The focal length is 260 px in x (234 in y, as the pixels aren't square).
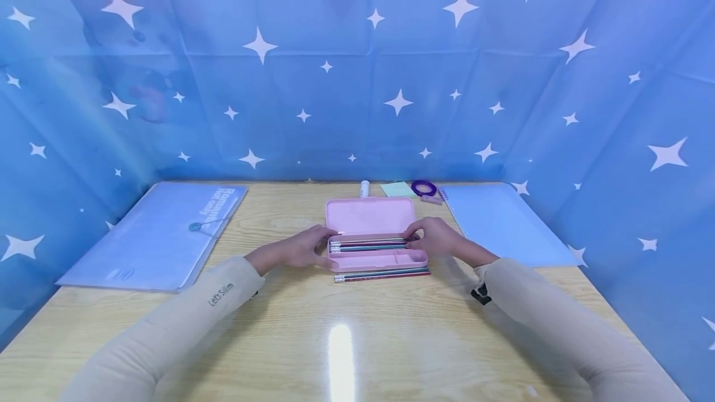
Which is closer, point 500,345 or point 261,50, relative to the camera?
point 500,345

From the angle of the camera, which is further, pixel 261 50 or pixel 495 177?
pixel 495 177

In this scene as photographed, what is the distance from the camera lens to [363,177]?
73.0 centimetres

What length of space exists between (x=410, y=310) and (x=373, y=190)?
355 mm

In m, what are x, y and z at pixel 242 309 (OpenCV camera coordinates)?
(-0.186, 0.209, 0.457)

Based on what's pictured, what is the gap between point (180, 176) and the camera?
2.320 ft

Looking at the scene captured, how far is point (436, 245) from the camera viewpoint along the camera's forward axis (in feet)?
1.572

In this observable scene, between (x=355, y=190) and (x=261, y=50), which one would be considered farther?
(x=355, y=190)

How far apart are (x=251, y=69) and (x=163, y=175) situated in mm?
407

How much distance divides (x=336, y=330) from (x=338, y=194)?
362 millimetres

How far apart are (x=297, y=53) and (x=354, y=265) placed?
47.0cm

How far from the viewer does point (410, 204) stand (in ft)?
1.986

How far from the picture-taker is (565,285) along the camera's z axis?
504 mm

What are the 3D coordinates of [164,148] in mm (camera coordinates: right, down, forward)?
(-455, -144, 649)

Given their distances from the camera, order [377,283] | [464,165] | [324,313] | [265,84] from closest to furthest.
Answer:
[324,313] < [377,283] < [265,84] < [464,165]

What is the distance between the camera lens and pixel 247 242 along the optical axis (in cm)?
56.7

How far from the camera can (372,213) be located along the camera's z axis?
1.940 ft

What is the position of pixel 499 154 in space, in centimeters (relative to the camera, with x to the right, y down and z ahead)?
(39.8, -13.8, 70.0)

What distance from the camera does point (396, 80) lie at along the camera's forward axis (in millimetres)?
560

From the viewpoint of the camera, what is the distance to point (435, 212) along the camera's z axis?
2.153ft

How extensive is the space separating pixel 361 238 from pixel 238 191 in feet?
1.171

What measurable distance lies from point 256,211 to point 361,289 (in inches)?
12.91

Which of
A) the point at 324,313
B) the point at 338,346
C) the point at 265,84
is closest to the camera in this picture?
the point at 338,346
